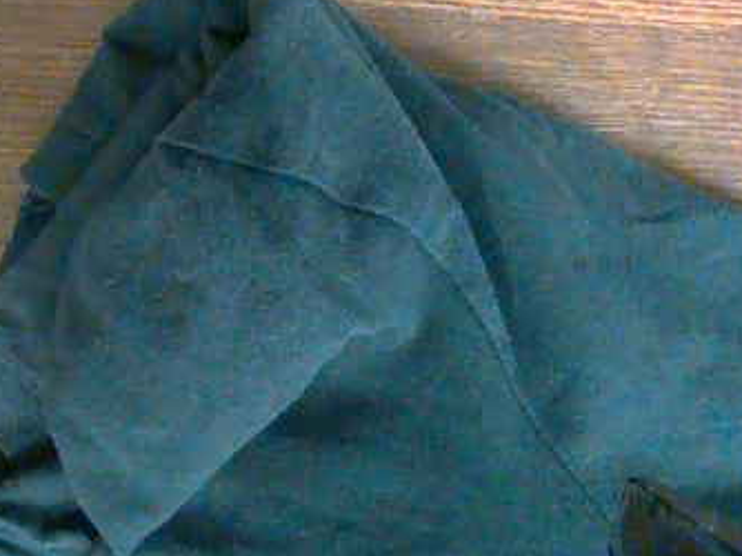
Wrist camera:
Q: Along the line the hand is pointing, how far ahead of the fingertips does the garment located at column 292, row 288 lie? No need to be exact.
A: 9 cm more.
